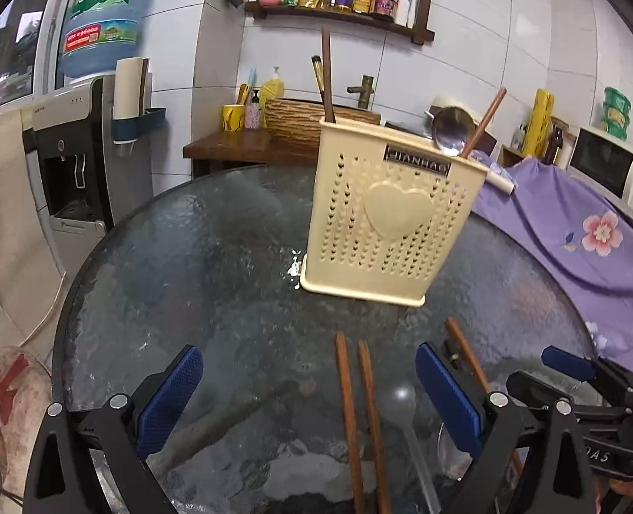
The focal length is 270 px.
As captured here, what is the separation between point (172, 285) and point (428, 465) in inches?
10.58

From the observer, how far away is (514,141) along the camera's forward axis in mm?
965

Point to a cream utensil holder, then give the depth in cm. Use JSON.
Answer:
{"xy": [389, 220], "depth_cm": 20.7}

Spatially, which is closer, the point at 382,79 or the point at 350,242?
the point at 350,242

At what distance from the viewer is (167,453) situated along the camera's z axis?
112 millimetres

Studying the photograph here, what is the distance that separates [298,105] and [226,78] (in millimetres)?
449

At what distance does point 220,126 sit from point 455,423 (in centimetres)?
109.6

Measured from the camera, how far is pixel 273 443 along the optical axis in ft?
0.447

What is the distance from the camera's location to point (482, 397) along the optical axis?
2.56 inches

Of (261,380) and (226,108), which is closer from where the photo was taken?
(261,380)

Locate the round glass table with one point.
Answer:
[206, 281]

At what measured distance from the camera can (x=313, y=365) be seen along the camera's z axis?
0.192 m

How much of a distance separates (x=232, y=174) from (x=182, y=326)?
15.19 inches

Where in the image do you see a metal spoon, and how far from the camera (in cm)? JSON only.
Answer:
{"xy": [452, 131], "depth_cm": 20.7}

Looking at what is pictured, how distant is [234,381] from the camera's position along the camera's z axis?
16.8cm

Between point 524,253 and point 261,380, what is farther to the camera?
point 524,253

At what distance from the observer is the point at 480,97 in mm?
900

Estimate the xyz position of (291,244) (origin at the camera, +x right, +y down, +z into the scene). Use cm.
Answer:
(-3.0, -1.5, 32.6)

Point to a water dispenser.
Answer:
[80, 150]

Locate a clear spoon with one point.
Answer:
(410, 428)

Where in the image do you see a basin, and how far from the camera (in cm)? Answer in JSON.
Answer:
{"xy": [297, 116], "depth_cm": 67.0}

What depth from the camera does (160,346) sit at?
0.176m

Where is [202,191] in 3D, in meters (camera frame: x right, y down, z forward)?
(-0.195, -0.115, 0.422)
